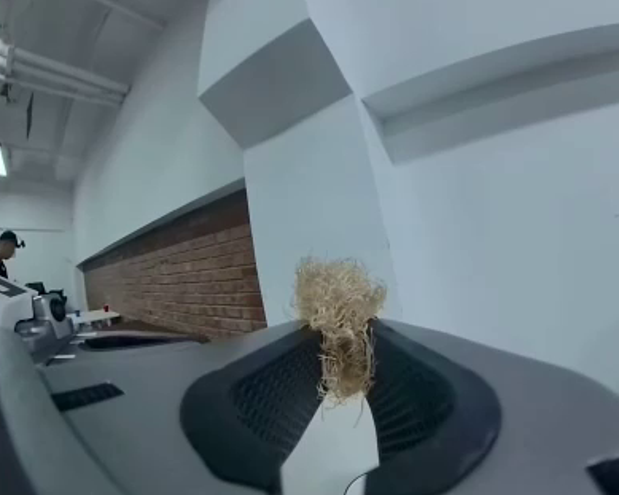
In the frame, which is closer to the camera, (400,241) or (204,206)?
(400,241)

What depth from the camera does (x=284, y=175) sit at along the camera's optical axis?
2.057 ft

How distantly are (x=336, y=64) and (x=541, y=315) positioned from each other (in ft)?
2.518

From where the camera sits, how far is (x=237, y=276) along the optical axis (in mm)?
1052

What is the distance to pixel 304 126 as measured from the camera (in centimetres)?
57.5

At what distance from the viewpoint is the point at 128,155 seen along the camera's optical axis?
1.472 m

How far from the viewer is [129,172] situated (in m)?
1.433

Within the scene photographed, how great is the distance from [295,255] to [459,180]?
0.460m

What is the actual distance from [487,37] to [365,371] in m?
0.664

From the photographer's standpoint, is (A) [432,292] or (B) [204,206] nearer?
(A) [432,292]

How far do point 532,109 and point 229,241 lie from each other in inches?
45.94

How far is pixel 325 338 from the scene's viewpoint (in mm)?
106

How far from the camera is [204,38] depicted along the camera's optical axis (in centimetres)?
57.5

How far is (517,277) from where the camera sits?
0.453m

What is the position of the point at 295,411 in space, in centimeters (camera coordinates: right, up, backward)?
(-0.7, -6.7, -9.3)

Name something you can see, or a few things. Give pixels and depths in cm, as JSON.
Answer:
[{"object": "scrubber", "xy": [341, 307], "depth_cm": 10.8}]

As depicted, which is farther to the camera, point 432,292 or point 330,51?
point 432,292

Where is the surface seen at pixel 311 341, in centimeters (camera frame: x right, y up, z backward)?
(0.0, -3.9, -10.1)
